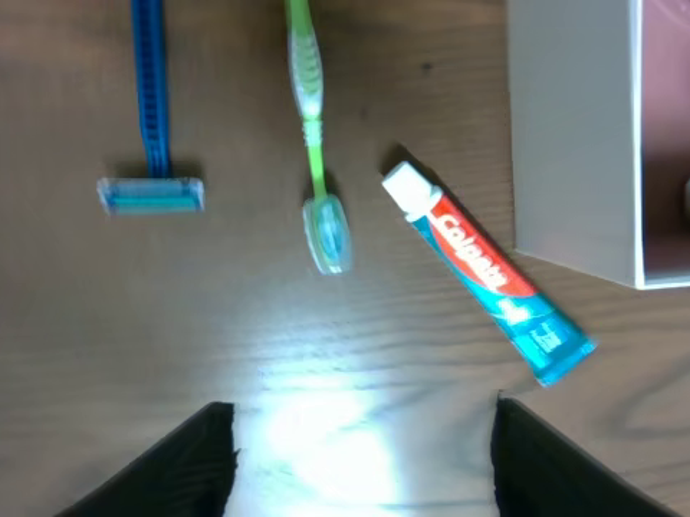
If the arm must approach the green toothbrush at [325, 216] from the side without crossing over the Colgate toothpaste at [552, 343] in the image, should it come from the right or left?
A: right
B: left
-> B
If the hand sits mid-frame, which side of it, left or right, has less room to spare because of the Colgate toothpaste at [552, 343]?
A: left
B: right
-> B
